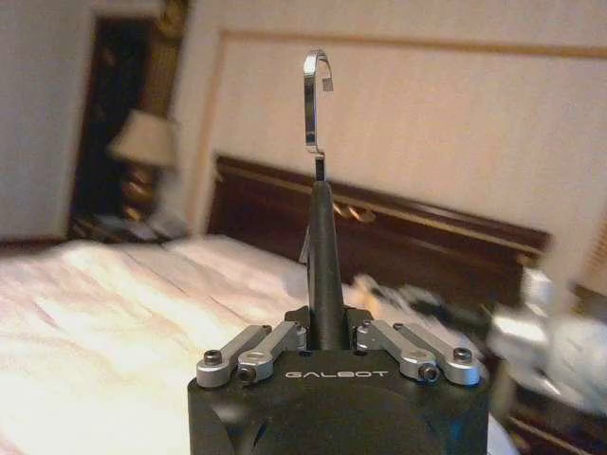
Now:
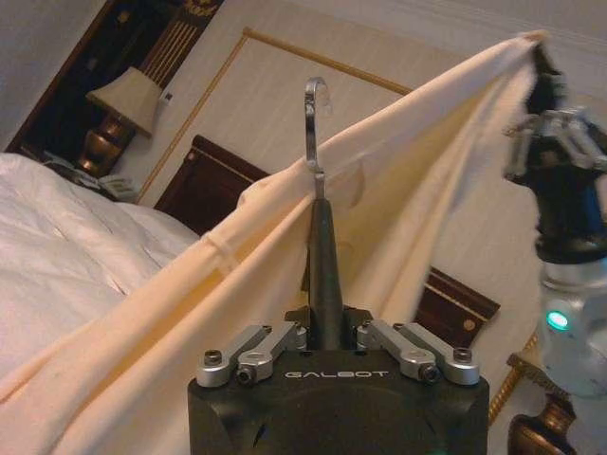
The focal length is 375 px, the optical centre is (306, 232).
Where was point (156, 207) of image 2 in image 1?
[207, 233]
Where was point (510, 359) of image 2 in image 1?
[572, 288]
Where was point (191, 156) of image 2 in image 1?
[220, 178]
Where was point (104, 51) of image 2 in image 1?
[106, 99]
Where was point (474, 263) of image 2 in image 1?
[516, 198]
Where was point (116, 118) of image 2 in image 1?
[137, 163]
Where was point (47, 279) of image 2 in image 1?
[156, 372]
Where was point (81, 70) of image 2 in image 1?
[94, 125]
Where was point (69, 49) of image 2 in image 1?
[77, 110]
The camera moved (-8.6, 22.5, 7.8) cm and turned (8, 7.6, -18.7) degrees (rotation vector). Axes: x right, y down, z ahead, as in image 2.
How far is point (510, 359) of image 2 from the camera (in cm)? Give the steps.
In image 1: (572, 288)
Lens distortion: small
With the camera's turn undone = (572, 288) rotated by (-8, -7.6, 18.7) degrees = (476, 409)
Shift in y = 409 − 359 = 50 px
Pixels from centre = 409 − 232 = 177 px
Depth = (focal length × move down − pixels from centre × move ahead) ÷ shift = (375 × 22.5 − 177 × 7.8) ÷ 50 = (8437.5 − 1380.6) ÷ 50 = 7056.9 ÷ 50 = 141.1 cm
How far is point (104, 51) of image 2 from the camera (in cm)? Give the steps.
In image 1: (106, 99)
Lens distortion: small
With the camera's turn undone = (106, 99) rotated by (-8, -7.6, 18.7) degrees = (98, 82)
Shift in y = 82 − 51 = 31 px
Pixels from centre = 82 − 232 = -150 px
Depth = (focal length × move down − pixels from centre × move ahead) ÷ shift = (375 × 22.5 − (-150) × 7.8) ÷ 31 = (8437.5 − (-1170)) ÷ 31 = 9607.5 ÷ 31 = 309.9 cm
